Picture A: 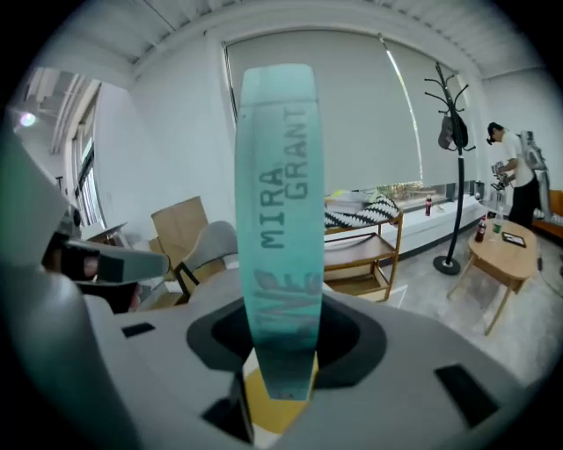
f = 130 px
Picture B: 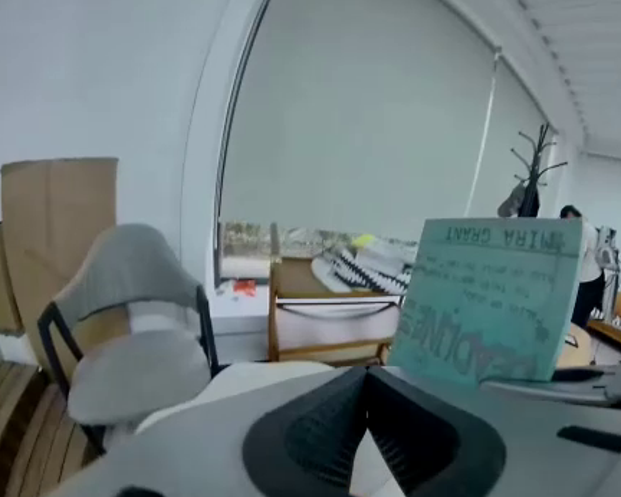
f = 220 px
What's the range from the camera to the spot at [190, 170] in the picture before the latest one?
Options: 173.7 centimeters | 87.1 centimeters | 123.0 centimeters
87.1 centimeters
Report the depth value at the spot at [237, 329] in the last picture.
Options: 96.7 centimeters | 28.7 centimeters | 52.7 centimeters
96.7 centimeters
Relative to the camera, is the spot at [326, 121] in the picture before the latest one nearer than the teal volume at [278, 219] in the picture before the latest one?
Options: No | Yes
No
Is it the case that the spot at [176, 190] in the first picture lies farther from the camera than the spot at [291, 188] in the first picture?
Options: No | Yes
Yes
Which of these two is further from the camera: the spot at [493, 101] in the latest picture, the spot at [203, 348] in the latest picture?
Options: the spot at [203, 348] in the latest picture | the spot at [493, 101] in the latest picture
the spot at [493, 101] in the latest picture
